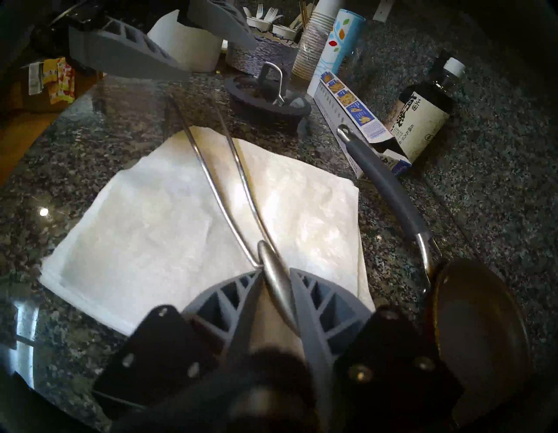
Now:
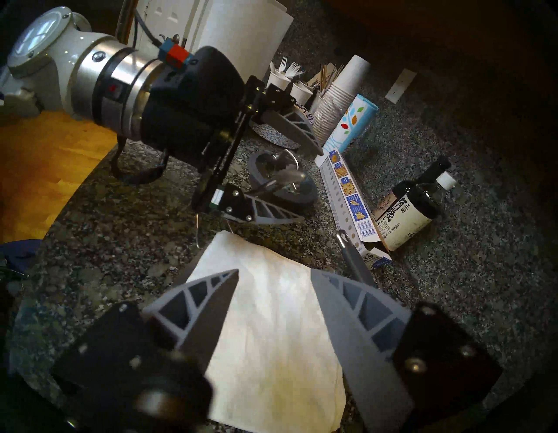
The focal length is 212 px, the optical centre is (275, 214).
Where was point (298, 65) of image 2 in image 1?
[276, 9]
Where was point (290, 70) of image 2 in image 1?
[268, 16]
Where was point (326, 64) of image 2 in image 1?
[305, 5]
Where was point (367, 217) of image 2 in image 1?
[373, 118]
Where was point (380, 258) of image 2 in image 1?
[397, 162]
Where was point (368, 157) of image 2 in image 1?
[367, 82]
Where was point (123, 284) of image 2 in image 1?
[73, 204]
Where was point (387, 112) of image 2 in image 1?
[377, 32]
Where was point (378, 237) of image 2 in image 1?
[390, 135]
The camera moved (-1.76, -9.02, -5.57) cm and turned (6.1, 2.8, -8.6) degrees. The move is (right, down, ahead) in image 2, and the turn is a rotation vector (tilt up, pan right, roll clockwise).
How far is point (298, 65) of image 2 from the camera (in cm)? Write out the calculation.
Match in image 1: (276, 9)
Lens distortion: too large to triangulate
Estimated depth ≈ 86.9 cm
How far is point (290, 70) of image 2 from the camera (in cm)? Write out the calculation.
Match in image 1: (268, 16)
Lens distortion: too large to triangulate
Estimated depth ≈ 87.9 cm
